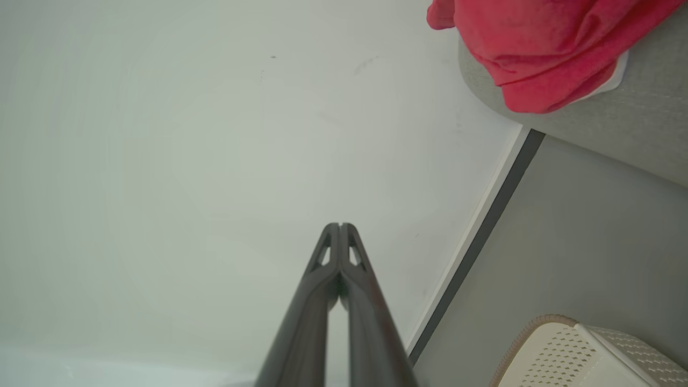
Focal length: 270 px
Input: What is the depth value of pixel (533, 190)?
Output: 23.1 in
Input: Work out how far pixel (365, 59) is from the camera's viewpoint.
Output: 19.0 in
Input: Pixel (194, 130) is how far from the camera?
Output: 20.7 in
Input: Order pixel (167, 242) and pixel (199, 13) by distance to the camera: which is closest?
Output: pixel (199, 13)
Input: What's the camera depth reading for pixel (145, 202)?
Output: 23.4 in
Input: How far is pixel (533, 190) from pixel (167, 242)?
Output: 35.0 in
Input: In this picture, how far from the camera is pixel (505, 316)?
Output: 24.1 in
